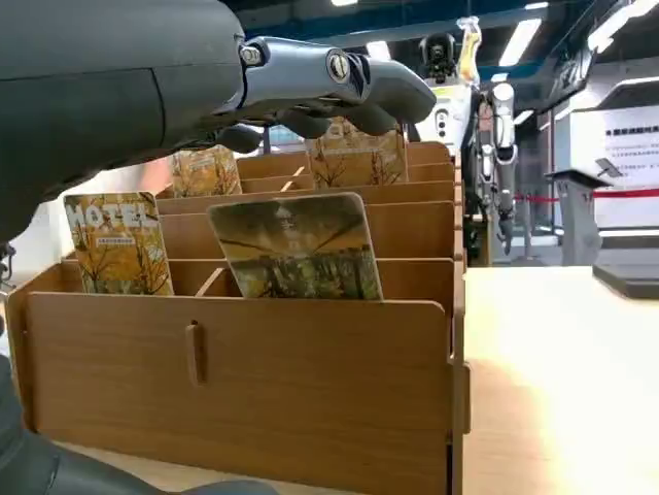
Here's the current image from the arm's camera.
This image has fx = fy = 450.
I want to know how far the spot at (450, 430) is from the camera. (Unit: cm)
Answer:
14 cm from the camera.
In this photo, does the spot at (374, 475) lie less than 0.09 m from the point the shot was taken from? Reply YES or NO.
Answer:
NO.
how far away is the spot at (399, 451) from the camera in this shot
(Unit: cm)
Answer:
It's 15 cm away.
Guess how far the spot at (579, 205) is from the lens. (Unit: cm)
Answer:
232 cm.
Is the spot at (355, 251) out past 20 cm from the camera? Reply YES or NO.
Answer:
NO.
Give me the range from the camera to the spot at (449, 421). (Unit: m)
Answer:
The depth is 0.14 m.
